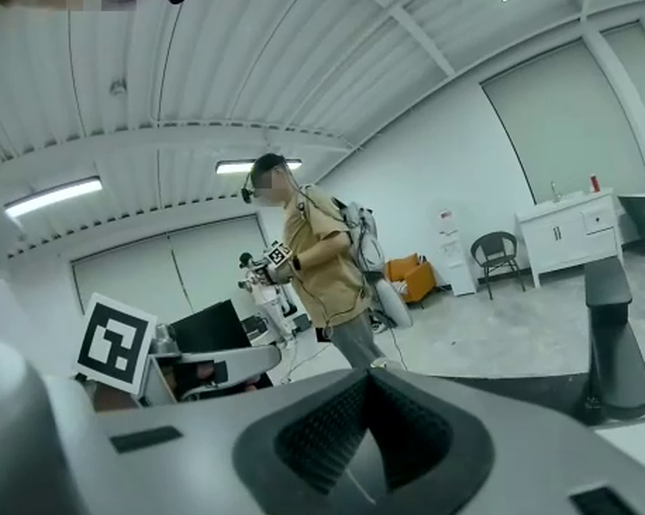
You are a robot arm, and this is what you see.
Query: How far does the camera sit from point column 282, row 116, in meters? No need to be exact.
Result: 2.35 m.
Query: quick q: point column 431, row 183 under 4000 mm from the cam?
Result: Yes.
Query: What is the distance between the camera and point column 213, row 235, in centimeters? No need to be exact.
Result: 392 cm.
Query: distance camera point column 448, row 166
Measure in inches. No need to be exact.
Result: 93 in.
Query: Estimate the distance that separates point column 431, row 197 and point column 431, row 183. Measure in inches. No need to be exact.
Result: 8 in.
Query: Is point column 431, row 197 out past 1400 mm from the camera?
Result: Yes.
